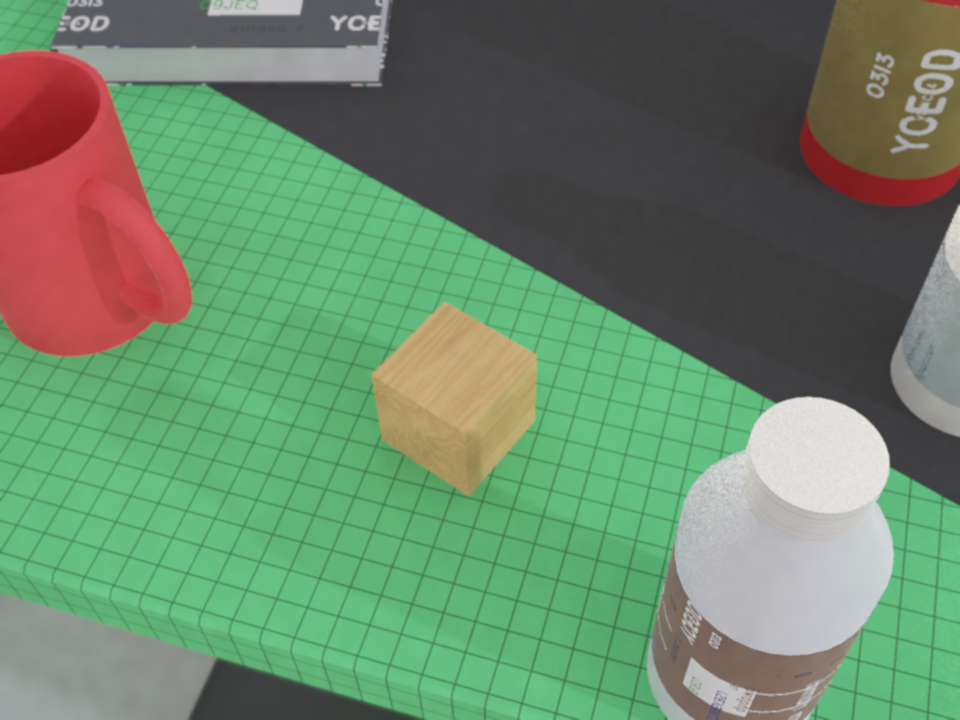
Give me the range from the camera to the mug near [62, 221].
Around 0.374 m.
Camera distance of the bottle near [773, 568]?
Its depth is about 0.256 m.
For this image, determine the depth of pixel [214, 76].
0.517 m from the camera.
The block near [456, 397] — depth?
The block near [456, 397] sits about 0.362 m away.
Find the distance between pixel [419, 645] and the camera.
0.352 m.
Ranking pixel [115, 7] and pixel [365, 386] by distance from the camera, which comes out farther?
I think pixel [115, 7].
